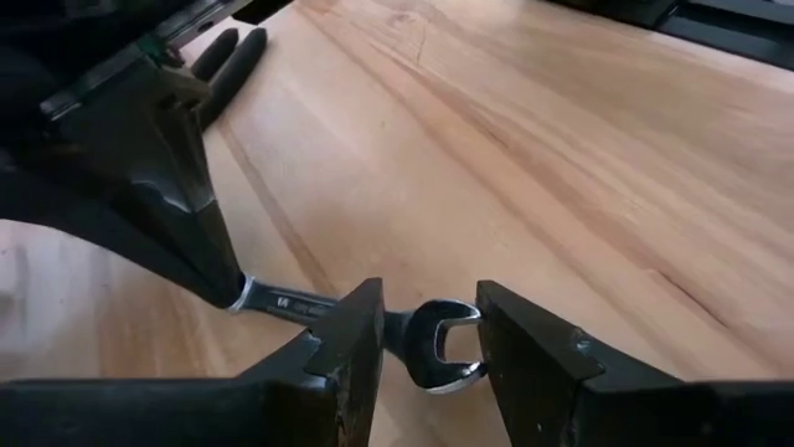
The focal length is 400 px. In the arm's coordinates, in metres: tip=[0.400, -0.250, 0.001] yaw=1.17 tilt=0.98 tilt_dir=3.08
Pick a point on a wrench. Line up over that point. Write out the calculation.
Wrench: at (417, 328)
Spot straight below the gripper: (437, 296)
Offset right in the picture ≈ -0.004 m
Offset up in the picture ≈ -0.009 m
Picture right, in the arm's axes = (cos(yaw), sin(yaw)) = (cos(1.17), sin(1.17)) = (0.390, 0.921)
Picture up, in the arm's axes = (-sin(yaw), cos(yaw)) = (-0.921, 0.390)
Move = offset right × picture right + offset up × picture up = -0.004 × (0.390, 0.921) + (-0.009) × (-0.921, 0.390) = (0.007, -0.007) m
Target = tip + move = (0.400, -0.250) + (0.007, -0.007) = (0.407, -0.257) m
Length of the move = √(0.007² + (-0.007)²) = 0.010 m
Lined up already (within 0.02 m)? 0.010 < 0.02, so yes
